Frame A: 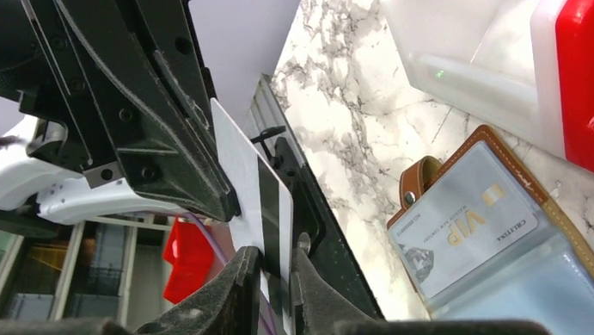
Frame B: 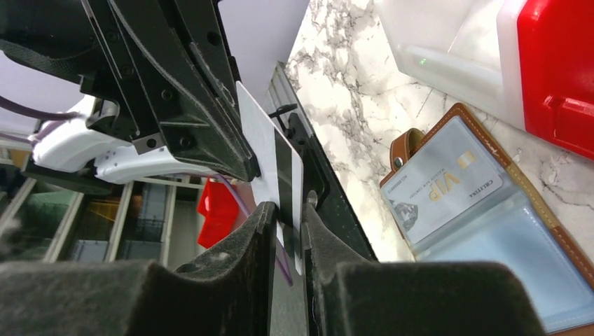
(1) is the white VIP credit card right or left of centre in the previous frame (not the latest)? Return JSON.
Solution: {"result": "right"}
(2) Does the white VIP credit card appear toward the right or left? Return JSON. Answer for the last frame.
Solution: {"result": "right"}
